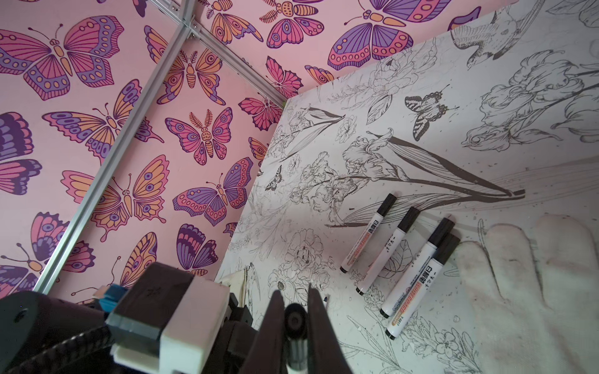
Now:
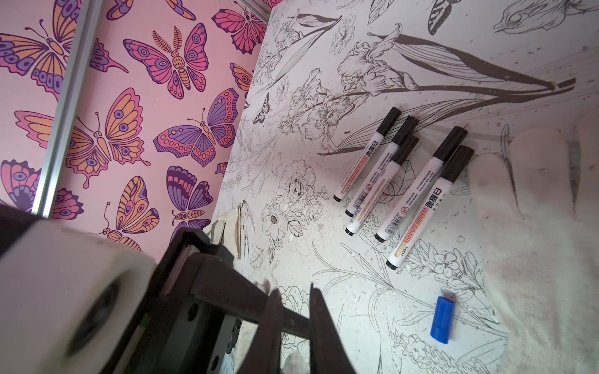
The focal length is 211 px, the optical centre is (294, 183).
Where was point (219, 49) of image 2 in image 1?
[240, 126]
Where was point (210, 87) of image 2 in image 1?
[229, 155]
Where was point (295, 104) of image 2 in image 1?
[305, 178]
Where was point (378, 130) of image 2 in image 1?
[378, 211]
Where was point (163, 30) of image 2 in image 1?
[199, 112]
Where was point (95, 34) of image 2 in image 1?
[145, 113]
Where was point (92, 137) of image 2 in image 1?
[120, 195]
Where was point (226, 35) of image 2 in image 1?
[248, 117]
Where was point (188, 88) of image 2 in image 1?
[211, 156]
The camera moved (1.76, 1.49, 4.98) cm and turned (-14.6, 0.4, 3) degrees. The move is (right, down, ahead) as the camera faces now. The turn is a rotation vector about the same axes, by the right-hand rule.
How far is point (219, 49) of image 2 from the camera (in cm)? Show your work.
In image 1: (240, 126)
Lens distortion: small, but non-square pixels can throw off triangulation
Estimated depth ≈ 65.1 cm
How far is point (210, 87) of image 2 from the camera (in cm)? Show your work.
In image 1: (229, 155)
Lens distortion: small, but non-square pixels can throw off triangulation
Estimated depth ≈ 66.4 cm
